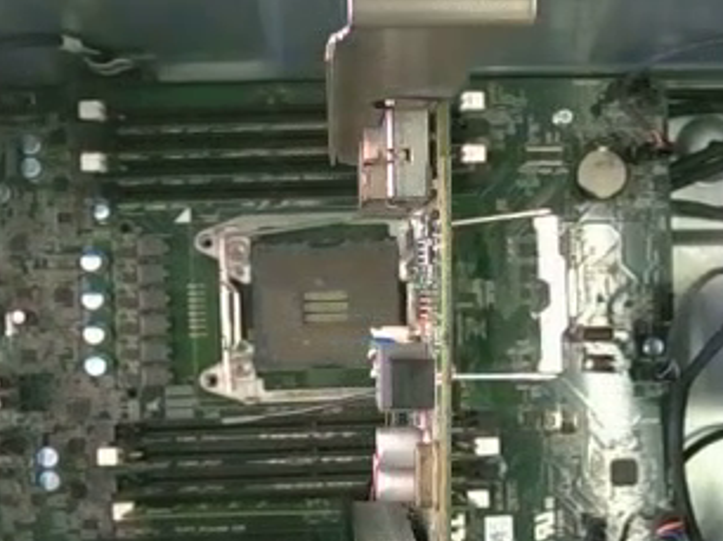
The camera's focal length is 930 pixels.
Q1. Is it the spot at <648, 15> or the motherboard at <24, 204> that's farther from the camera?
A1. motherboard at <24, 204>

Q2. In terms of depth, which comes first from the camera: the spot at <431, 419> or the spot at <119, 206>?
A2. spot at <431, 419>

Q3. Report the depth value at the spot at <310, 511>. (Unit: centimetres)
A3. 37.0

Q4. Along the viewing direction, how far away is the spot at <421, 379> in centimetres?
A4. 14.5

